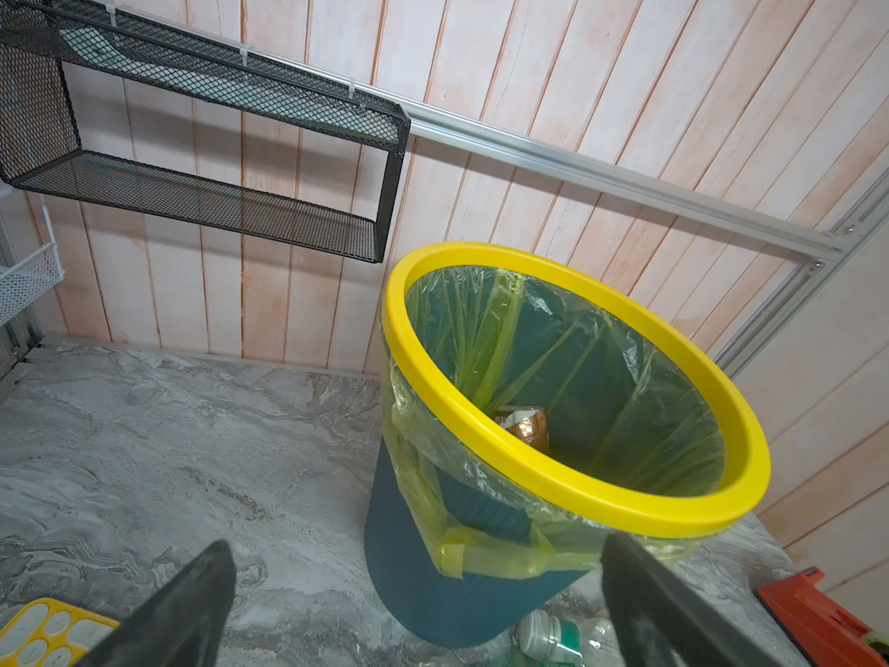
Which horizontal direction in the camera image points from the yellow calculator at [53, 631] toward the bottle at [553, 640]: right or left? right
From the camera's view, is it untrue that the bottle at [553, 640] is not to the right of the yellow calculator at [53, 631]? yes
